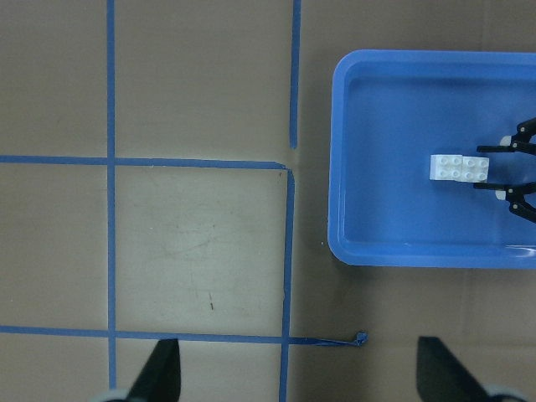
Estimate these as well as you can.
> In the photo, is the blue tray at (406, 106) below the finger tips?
no
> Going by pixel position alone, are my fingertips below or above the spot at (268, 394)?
above
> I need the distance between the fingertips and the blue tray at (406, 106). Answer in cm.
41.9 centimeters
